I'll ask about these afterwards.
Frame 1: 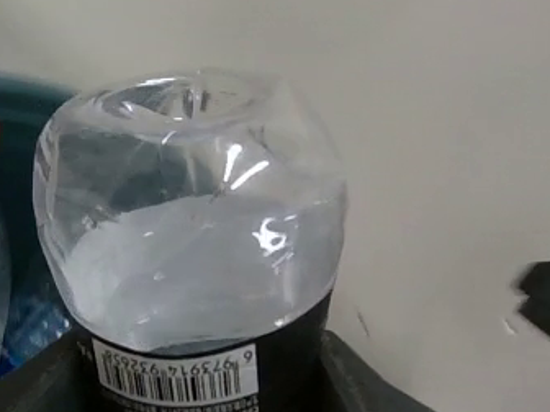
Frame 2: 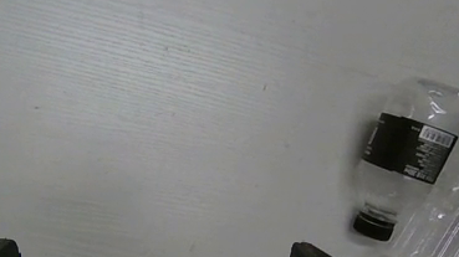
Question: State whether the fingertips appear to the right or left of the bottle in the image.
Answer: left

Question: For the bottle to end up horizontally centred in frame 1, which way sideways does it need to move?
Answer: right

